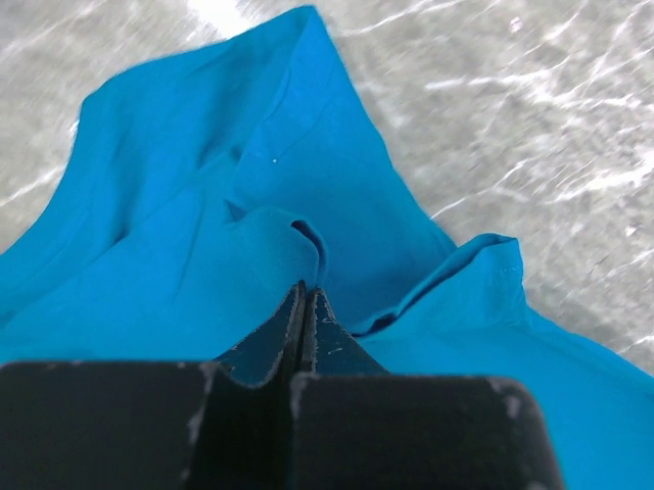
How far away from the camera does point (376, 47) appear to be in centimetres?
23.6

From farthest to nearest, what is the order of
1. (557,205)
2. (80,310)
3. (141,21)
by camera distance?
(557,205)
(80,310)
(141,21)

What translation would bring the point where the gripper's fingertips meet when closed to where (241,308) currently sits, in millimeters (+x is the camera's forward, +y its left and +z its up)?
(113, 49, -22)

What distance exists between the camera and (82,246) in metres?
0.240

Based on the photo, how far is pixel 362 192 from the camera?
0.247 m

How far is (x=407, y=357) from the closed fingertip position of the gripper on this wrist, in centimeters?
13.4

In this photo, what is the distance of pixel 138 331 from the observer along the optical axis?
261mm

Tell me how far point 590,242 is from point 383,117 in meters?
0.186

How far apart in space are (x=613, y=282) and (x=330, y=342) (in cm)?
31.5

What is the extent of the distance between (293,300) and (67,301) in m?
0.196

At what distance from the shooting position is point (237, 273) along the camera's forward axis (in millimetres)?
256

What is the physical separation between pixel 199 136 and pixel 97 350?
15.6cm

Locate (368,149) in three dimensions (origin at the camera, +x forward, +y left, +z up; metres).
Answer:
(0.244, -0.026, 0.060)

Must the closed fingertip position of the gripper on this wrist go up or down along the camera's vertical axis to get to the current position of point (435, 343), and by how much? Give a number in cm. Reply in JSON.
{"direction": "down", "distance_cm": 4.6}

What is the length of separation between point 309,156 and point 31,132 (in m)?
0.158

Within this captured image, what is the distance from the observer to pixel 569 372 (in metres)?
0.282

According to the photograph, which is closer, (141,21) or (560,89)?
(141,21)

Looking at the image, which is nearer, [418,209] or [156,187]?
[156,187]

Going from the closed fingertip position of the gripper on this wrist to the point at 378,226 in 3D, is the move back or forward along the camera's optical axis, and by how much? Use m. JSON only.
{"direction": "forward", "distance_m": 0.102}

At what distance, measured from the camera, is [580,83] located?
0.260 meters

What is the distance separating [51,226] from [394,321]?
0.697ft

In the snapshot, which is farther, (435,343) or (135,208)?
(435,343)

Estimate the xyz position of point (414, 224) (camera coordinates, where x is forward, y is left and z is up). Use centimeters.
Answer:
(25.7, -5.7, 1.5)

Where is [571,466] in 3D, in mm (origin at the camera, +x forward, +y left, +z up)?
(273, -170, -151)

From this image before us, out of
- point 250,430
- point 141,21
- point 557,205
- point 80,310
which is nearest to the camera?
point 250,430

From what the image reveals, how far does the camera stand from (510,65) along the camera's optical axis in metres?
0.250

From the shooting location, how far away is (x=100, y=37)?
21.5 centimetres
